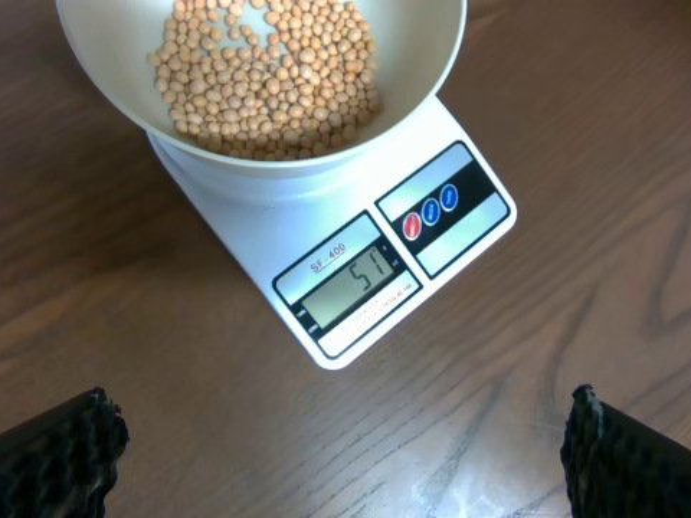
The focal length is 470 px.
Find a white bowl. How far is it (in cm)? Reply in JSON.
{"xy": [115, 28], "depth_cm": 21.1}
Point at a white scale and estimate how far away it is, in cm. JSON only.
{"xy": [349, 239], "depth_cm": 26.0}
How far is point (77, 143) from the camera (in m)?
0.27
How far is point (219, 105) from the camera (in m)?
0.24
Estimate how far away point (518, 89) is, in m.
0.31
